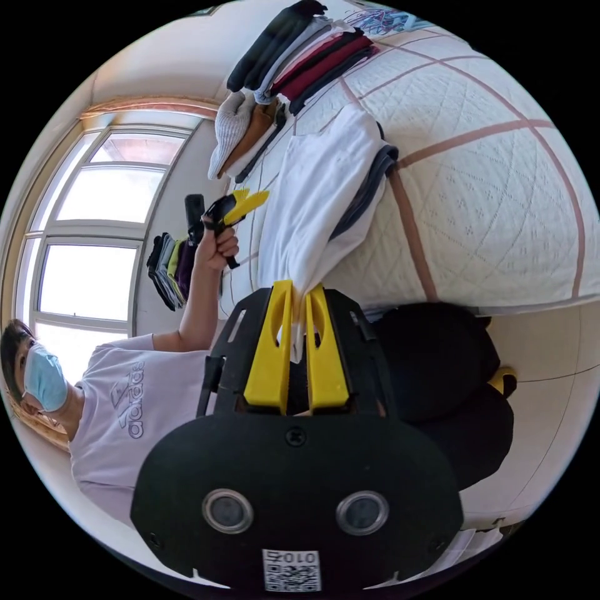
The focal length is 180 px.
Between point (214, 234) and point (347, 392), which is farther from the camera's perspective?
point (214, 234)

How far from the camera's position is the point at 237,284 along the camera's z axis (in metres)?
0.47

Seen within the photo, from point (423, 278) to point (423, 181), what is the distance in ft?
0.27

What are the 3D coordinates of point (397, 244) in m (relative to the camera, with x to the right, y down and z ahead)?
(0.084, -0.054, 0.133)

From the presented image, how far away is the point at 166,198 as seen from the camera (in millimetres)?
815

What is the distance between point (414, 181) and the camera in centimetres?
10.6

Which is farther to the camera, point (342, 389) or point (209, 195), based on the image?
point (209, 195)

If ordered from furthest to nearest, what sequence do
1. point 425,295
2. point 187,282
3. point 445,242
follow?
point 187,282, point 425,295, point 445,242

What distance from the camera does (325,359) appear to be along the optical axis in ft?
0.24

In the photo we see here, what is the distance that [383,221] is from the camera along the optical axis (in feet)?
0.45

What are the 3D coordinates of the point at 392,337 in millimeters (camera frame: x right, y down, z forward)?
(104, 33, 181)

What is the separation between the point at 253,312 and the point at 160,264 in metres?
0.67

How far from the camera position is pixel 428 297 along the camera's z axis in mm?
142

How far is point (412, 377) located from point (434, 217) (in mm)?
151

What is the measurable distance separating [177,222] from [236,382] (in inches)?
48.20

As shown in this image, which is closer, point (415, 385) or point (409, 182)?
point (409, 182)

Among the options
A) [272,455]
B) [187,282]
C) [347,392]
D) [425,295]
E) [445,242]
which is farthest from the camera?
[187,282]

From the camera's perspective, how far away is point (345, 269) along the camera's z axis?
182 millimetres

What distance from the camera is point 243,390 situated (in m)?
0.06

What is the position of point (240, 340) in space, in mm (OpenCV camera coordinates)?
(-28, 15, 79)

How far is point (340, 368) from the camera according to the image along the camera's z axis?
7.0 centimetres

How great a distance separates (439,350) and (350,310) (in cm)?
12.1

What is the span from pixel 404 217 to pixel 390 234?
0.02 meters
